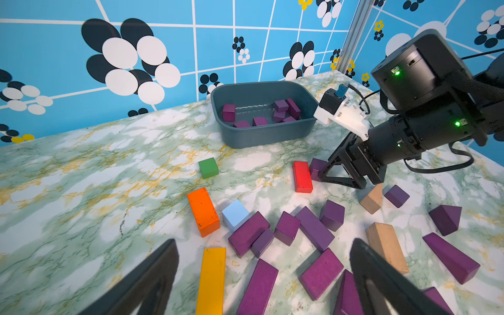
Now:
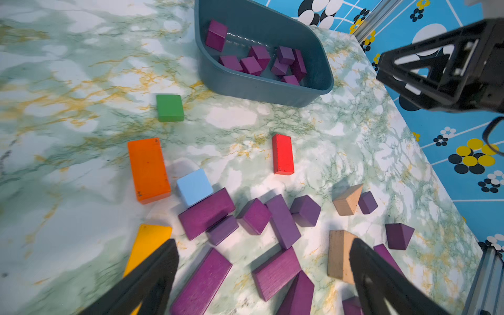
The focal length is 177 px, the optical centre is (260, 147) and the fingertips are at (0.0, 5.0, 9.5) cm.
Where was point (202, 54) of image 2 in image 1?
[222, 126]
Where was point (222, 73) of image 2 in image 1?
[237, 132]
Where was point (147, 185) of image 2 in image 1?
[203, 218]
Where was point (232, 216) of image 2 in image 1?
[267, 231]
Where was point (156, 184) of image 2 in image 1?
[209, 216]
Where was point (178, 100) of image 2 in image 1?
[213, 161]
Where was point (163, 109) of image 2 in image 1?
[204, 170]
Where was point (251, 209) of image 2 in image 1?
[282, 221]
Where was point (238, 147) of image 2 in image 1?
[262, 181]
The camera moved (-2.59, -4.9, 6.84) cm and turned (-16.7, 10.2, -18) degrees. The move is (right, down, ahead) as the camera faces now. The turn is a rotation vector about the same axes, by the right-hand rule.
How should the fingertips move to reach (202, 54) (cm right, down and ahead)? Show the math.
Same point in image 1: (222, 126)
Lens distortion: small
Corrected for the turn = (222, 126) rotated by (16.7, -10.2, 18) degrees = (201, 50)
Disparity in y = 50 - 54 = -4 px, too small to triangulate
Depth ≈ 22.4 cm
Right of the camera ≈ -7.4 cm
Down from the camera ≈ -11.1 cm
Offset = (right, down, depth) - fingertips = (-7.4, -11.1, 22.4) - (0.0, 5.0, 9.5) = (-7.4, -16.1, 12.9) cm
Between the fingers? no
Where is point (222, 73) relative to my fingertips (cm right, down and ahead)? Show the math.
Same point in image 1: (237, 132)
Lens distortion: small, but non-square pixels can throw off triangulation
Depth ≈ 23.4 cm
Right of the camera ≈ -5.0 cm
Down from the camera ≈ -9.3 cm
Offset = (right, down, depth) - fingertips = (-5.0, -9.3, 23.4) - (0.0, 5.0, 9.5) = (-5.0, -14.3, 13.9) cm
Between the fingers? no
